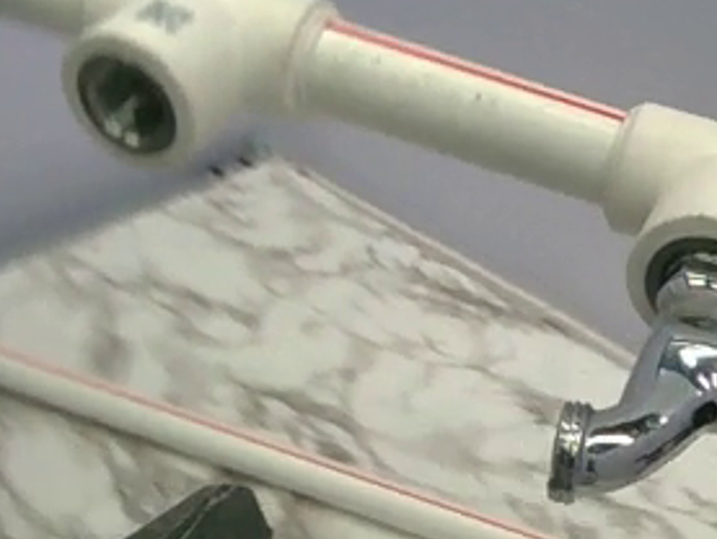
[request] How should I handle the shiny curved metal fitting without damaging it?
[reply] Grip it gently, avoiding the threads.
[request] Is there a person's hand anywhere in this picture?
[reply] No, none in view.
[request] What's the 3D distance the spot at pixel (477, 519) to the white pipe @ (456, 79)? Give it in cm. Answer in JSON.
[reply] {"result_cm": 43.5}
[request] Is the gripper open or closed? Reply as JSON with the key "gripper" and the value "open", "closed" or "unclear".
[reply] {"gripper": "unclear"}
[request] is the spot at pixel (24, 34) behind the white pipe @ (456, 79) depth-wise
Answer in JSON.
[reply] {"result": true}
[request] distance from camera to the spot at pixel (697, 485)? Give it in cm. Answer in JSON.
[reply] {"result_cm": 71.7}
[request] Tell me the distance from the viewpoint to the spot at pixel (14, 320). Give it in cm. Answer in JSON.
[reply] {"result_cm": 81.8}
